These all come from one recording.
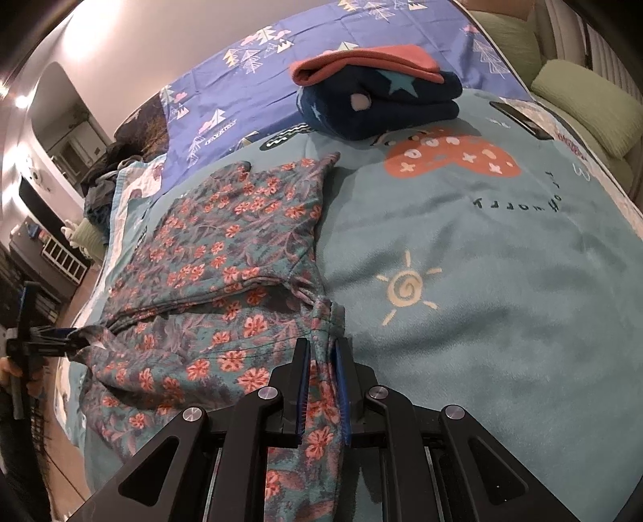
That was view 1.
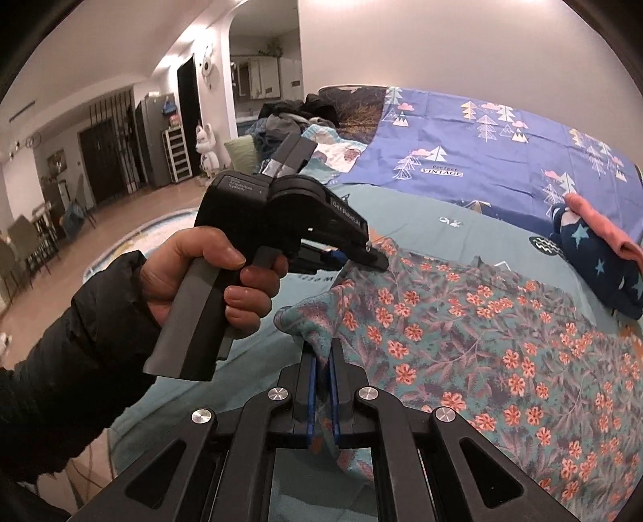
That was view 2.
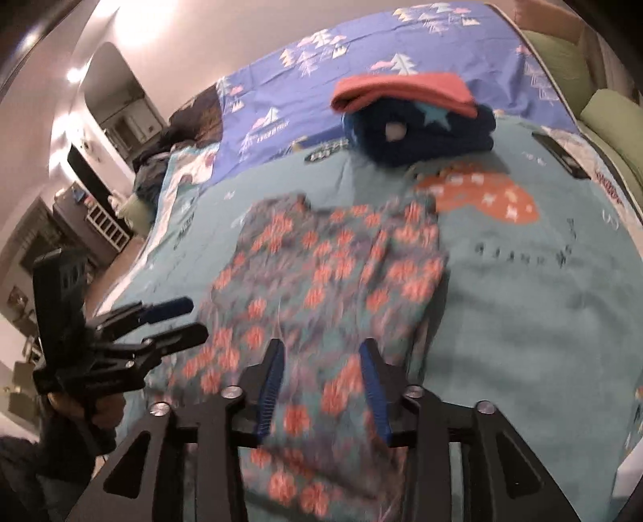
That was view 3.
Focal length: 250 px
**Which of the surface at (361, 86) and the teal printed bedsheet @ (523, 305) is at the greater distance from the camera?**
surface at (361, 86)

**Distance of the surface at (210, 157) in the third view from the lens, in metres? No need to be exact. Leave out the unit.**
1.05

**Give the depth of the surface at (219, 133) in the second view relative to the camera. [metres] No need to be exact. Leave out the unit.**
2.37

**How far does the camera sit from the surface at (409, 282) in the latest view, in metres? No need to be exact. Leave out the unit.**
0.16

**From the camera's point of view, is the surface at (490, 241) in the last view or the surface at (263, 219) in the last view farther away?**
surface at (263, 219) in the last view

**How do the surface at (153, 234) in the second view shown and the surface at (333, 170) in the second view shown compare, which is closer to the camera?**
surface at (153, 234) in the second view shown

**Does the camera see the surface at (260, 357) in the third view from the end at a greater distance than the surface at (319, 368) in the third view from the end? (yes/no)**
yes

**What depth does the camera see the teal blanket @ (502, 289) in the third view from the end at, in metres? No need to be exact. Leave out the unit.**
0.12

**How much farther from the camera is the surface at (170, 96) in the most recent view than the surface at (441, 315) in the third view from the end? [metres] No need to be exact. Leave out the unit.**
1.02

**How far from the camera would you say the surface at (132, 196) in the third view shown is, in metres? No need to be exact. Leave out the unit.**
1.02

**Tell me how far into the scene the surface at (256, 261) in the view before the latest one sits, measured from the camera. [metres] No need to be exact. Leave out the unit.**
0.15

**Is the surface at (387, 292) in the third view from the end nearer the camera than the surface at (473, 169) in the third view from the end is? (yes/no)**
yes

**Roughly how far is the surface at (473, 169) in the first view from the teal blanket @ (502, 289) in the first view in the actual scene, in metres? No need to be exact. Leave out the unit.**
0.14

